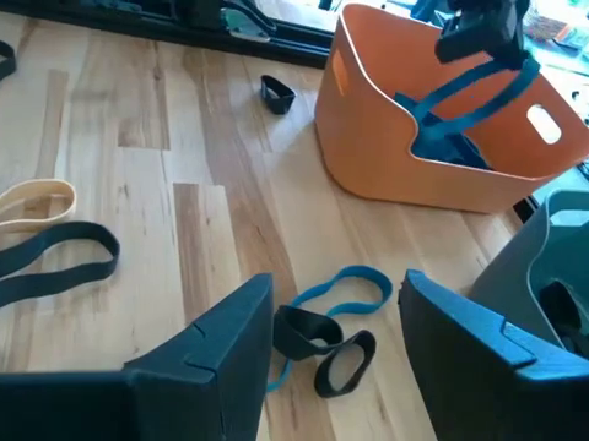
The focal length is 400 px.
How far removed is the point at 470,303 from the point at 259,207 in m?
0.28

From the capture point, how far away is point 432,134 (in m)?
0.43

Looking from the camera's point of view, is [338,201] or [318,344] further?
[338,201]

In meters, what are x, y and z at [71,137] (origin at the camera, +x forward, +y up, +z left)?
(0.334, 0.069, 0.185)

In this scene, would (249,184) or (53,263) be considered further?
(249,184)

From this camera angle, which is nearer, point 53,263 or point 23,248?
point 23,248

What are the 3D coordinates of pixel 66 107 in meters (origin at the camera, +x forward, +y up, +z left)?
(0.352, 0.100, 0.200)

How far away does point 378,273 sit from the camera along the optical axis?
0.34m

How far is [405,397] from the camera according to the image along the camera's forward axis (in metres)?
0.29

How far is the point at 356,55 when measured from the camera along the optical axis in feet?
1.08

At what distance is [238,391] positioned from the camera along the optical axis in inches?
2.67

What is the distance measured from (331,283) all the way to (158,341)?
13.6 centimetres

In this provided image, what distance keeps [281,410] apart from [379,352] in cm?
9.2

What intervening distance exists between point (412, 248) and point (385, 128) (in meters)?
0.13

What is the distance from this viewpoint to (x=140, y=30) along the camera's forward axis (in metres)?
0.45

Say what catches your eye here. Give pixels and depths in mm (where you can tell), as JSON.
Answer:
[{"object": "small blue band", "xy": [334, 292]}, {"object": "orange basket", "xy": [395, 154], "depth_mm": 343}]

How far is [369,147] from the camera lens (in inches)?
13.72

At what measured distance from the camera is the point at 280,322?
0.869ft
